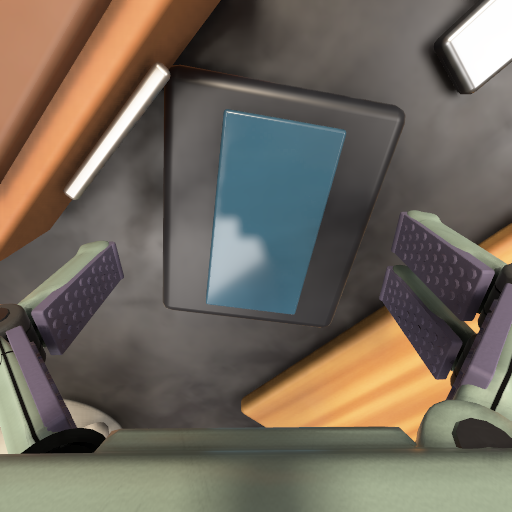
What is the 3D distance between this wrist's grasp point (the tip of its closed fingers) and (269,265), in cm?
1.7

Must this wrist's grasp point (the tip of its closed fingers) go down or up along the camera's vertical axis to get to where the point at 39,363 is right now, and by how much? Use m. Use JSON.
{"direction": "down", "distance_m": 0.024}

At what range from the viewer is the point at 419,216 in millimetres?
112

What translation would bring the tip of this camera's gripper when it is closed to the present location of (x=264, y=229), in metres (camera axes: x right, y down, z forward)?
(0.005, -0.013, 0.005)

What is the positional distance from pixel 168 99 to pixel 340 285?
11.8 cm

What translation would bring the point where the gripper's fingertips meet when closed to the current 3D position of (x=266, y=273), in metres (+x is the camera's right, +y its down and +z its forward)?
(0.006, 0.008, 0.017)

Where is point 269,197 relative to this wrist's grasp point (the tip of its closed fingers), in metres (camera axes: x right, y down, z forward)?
(0.007, -0.027, -0.002)

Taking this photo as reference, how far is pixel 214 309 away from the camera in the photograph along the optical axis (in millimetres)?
162

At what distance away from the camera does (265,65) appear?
12.4 cm

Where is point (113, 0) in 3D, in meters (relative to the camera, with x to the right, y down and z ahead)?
(-0.036, -0.065, 0.074)

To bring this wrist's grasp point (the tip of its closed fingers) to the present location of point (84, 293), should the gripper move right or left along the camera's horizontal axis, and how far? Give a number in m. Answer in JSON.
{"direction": "left", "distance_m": 0.061}

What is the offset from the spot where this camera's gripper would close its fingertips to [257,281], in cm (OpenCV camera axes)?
(0.1, 1.2, 1.9)

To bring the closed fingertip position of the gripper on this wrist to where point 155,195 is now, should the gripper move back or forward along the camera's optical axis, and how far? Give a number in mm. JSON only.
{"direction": "forward", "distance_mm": 20}

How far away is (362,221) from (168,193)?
91 mm

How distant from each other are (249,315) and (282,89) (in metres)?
0.112

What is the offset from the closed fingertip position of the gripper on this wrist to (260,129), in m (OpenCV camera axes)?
(0.002, -0.051, -0.016)

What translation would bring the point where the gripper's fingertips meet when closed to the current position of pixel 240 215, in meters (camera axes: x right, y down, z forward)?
(-0.007, -0.020, 0.002)

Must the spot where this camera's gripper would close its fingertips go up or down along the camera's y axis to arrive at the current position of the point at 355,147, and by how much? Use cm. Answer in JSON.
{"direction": "up", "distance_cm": 4.7}

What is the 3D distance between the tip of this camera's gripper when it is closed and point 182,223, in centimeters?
3.9

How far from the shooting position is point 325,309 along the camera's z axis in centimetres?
16.2
